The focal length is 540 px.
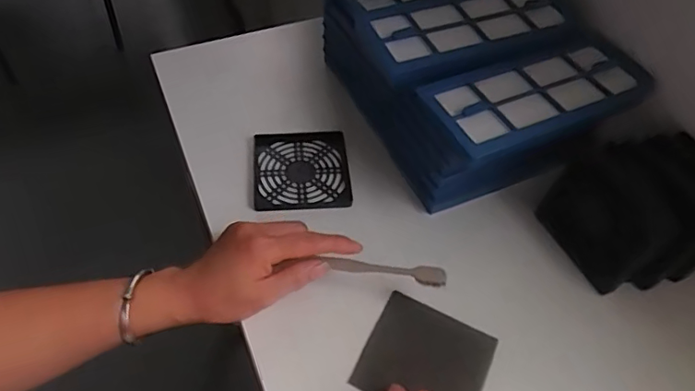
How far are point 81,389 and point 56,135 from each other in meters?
1.095

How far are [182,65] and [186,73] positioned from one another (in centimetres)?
1.1

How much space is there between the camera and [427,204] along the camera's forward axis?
53.0 cm

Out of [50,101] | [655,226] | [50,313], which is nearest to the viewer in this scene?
[50,313]

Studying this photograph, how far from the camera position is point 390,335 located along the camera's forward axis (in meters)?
0.456

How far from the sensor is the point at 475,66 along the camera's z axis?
49.9 centimetres

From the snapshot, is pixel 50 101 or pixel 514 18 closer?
pixel 514 18

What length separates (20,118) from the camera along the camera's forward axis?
144.2 cm

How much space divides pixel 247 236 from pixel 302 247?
0.046 metres

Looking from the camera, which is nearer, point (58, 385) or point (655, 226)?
point (655, 226)

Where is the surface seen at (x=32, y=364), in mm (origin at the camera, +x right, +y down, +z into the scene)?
(-243, 131, 403)

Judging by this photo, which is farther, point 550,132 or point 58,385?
point 58,385

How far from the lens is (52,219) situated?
1.490 meters

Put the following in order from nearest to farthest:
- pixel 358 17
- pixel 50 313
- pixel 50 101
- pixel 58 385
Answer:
pixel 50 313
pixel 358 17
pixel 58 385
pixel 50 101

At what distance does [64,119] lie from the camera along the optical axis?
1471 mm

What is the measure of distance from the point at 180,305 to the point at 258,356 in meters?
0.075

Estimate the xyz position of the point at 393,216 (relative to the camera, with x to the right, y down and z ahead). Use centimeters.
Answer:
(4.4, 2.0, 53.0)

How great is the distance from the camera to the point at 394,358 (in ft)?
1.455

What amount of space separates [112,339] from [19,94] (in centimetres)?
129.5

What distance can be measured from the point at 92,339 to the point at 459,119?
35.4 cm

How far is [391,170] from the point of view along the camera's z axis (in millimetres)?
566

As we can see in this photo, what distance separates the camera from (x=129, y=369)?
0.612 meters

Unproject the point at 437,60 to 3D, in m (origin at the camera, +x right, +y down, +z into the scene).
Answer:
(0.080, -0.121, 0.484)
